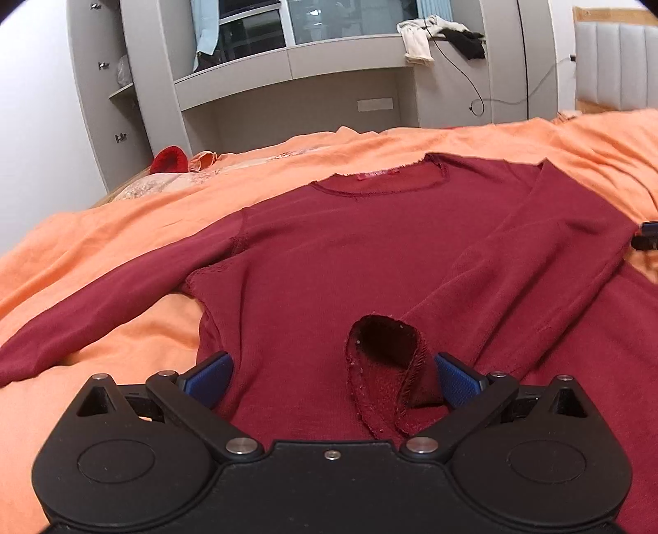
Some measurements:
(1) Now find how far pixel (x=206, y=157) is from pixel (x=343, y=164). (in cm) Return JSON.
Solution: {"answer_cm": 93}
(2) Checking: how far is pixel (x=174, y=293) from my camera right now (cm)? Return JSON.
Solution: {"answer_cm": 25}
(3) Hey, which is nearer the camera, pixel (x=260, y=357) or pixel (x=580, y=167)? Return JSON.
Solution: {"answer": "pixel (x=260, y=357)"}
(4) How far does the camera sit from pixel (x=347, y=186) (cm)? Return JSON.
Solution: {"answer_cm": 37}
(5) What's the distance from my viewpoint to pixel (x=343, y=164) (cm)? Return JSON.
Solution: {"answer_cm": 47}
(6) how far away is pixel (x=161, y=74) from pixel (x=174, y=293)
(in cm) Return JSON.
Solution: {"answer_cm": 192}
